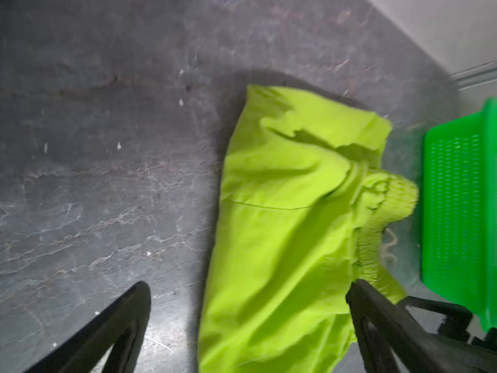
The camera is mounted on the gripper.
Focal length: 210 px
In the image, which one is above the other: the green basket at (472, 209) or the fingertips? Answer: The green basket at (472, 209)
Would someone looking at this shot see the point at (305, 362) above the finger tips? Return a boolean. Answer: False
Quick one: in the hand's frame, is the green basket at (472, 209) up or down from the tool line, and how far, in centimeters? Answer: down by 11.0
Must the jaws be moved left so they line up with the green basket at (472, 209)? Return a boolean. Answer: False
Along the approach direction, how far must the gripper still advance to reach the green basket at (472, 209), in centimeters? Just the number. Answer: 22.0
